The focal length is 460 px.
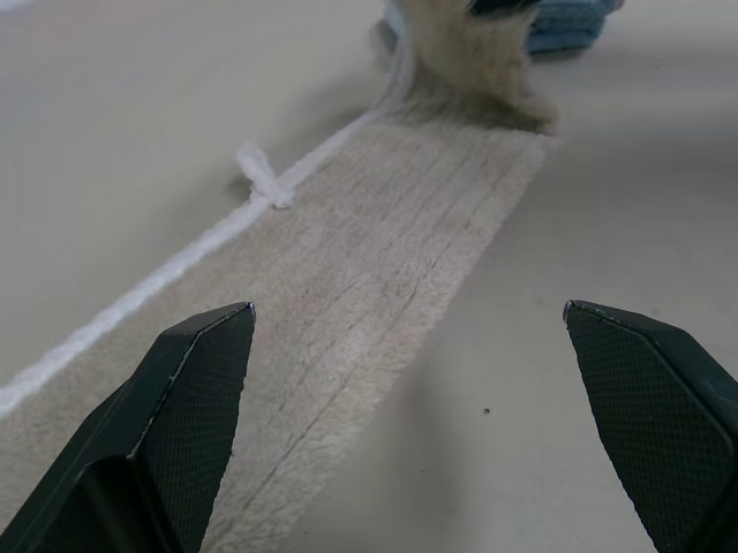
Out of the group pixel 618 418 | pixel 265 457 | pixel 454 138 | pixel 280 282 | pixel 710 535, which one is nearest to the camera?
pixel 710 535

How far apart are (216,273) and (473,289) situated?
104 mm

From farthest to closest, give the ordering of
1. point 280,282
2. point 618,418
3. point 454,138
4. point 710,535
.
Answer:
point 454,138
point 280,282
point 618,418
point 710,535

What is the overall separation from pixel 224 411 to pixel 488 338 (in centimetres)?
10.6

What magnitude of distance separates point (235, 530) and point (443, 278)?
0.368 feet

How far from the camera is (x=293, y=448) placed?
137 mm

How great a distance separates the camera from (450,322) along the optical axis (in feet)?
0.552

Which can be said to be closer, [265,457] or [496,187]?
[265,457]

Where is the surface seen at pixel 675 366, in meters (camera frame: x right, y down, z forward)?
(0.046, 0.013, 0.067)

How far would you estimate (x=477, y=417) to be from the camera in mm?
144

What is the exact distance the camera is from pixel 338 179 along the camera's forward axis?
22.6 cm

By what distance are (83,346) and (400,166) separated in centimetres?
16.0

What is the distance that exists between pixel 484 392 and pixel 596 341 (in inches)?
2.55

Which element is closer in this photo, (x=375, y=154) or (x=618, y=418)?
(x=618, y=418)

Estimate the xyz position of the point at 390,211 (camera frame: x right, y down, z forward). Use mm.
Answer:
(9, -31, 209)

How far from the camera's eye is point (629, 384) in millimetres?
78

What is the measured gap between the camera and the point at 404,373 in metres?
0.155

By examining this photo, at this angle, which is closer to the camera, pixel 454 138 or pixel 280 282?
pixel 280 282

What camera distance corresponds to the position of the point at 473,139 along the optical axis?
245 mm

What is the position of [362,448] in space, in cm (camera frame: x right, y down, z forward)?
(-0.2, 5.2, 13.8)

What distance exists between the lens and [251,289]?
18.0 centimetres

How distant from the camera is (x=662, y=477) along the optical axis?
0.069 meters

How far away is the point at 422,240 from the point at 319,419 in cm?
8.9
